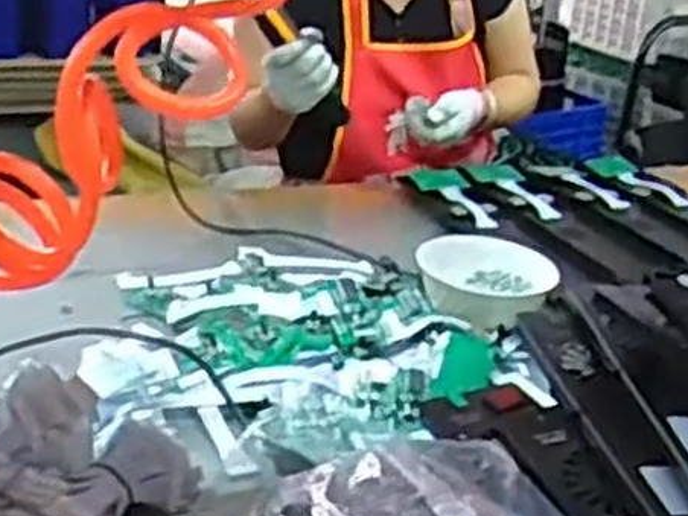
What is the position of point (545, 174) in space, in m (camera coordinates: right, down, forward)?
(0.282, -0.118, 1.562)

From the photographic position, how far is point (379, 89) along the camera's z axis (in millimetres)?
1603

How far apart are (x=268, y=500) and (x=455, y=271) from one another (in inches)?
18.83

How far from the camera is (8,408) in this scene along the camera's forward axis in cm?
74.5

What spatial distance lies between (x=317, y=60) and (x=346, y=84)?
0.865ft

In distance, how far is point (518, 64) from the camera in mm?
1707

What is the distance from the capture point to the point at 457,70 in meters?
1.625

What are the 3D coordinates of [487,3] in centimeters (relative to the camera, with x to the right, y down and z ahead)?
(22.1, -39.0, 170.7)

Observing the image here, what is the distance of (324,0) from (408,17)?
0.408ft

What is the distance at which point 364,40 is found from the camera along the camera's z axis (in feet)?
5.249

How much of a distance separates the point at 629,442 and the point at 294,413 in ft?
0.880

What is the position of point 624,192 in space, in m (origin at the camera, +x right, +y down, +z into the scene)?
(0.392, -0.092, 1.556)

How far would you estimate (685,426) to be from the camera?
0.798m

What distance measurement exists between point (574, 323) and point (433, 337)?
142mm

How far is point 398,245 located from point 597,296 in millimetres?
499

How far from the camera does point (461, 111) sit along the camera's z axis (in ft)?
4.949

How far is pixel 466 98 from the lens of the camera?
1528 millimetres

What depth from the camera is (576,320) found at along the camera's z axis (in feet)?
3.119
